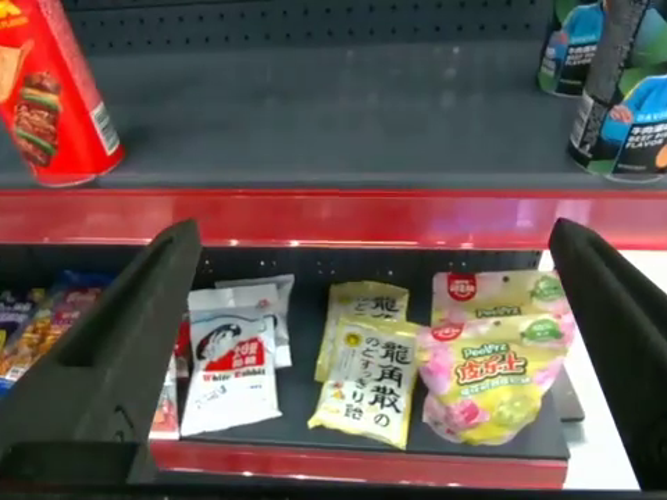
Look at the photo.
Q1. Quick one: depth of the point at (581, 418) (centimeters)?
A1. 114.1cm

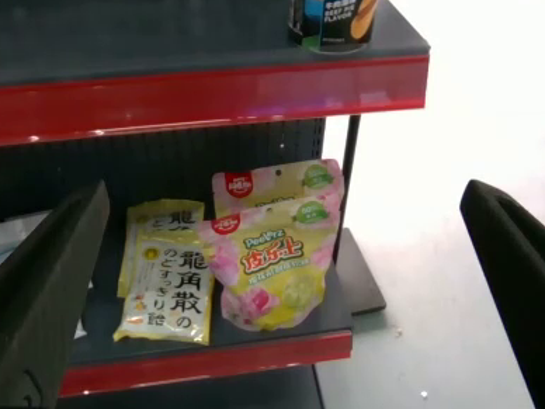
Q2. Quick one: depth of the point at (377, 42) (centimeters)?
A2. 37.2cm

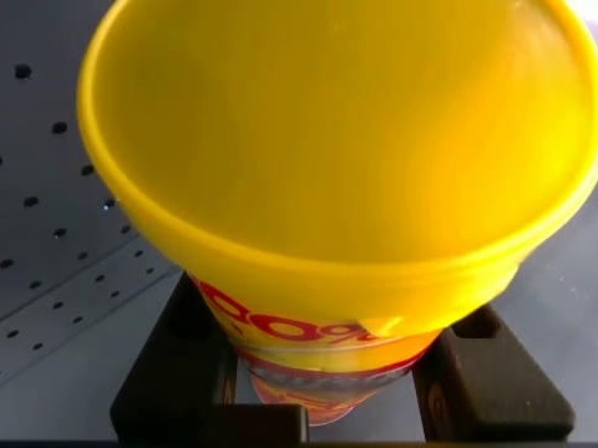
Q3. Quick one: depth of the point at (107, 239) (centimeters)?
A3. 23.1cm

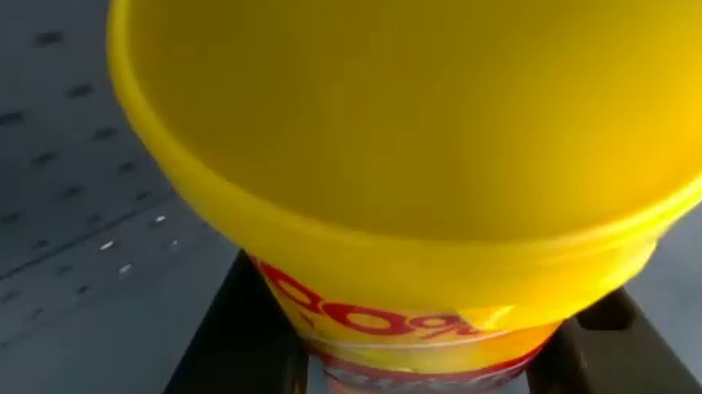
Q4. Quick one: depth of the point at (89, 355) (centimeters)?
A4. 26.6cm

